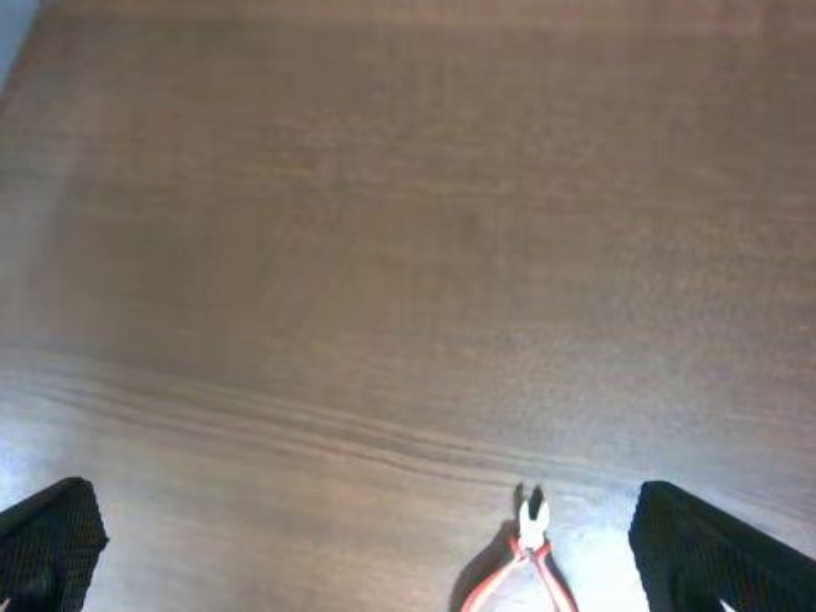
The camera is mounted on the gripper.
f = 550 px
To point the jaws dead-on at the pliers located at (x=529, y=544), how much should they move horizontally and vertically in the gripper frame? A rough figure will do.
Right 10 cm, down 20 cm.
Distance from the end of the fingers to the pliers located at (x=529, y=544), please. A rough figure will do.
Around 28 cm.
